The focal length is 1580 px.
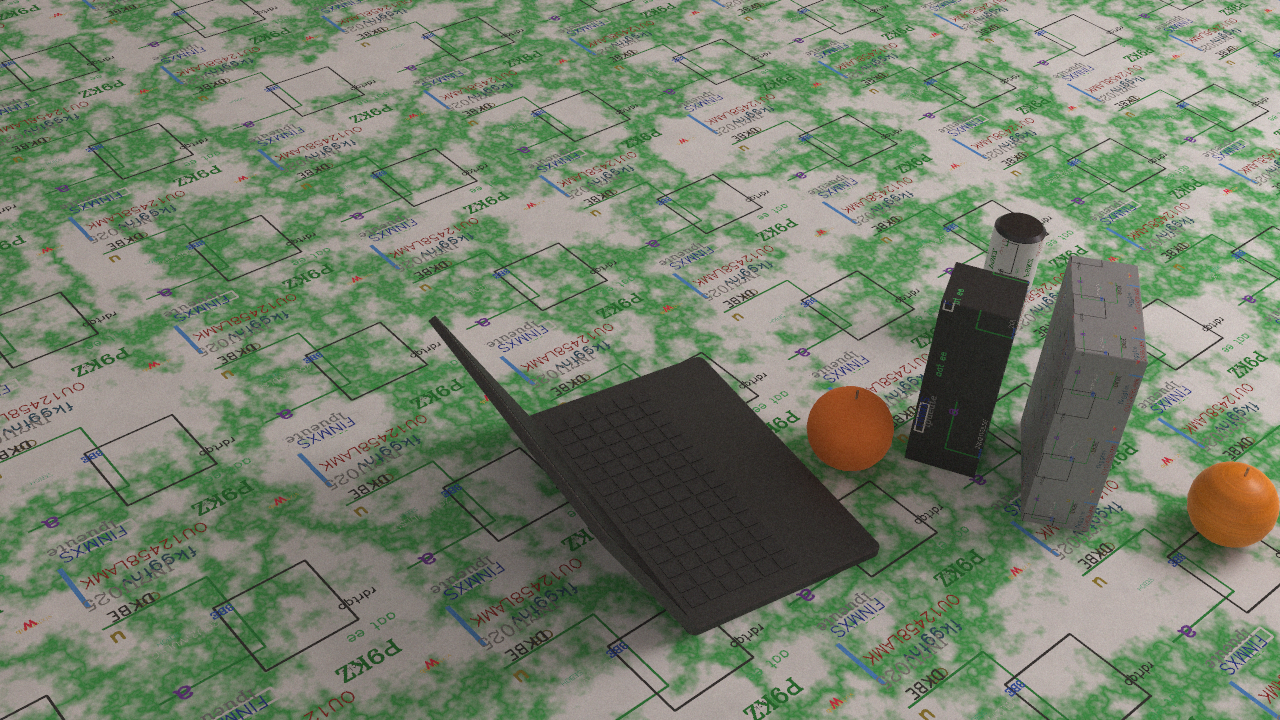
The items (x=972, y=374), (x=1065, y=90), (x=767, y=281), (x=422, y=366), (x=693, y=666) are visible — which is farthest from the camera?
(x=1065, y=90)

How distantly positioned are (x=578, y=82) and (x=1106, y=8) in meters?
0.818

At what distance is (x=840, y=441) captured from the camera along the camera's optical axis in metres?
1.470

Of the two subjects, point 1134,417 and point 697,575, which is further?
point 1134,417

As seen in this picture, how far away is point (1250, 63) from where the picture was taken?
2199 mm

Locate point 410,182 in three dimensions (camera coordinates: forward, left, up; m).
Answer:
(1.845, 0.269, 0.208)

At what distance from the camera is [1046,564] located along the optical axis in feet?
4.726

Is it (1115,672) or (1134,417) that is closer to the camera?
(1115,672)

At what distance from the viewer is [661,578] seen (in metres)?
1.382

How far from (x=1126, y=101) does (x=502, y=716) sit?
128.6cm

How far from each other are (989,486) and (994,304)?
0.660 ft

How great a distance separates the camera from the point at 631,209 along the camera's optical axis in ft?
6.010

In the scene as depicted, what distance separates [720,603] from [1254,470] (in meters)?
0.514

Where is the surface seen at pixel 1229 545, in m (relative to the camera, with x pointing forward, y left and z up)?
(1.449, -0.542, -0.171)

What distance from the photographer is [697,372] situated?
159.8cm

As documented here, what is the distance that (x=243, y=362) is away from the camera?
5.195 ft

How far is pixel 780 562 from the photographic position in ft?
4.606
